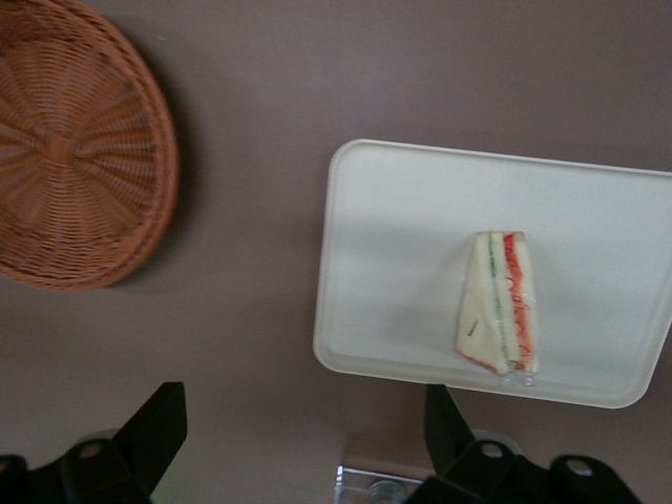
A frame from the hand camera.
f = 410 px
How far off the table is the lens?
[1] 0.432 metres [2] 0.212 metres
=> 1
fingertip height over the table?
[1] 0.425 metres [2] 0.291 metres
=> 2
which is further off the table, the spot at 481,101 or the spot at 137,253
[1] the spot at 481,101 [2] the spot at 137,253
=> 2
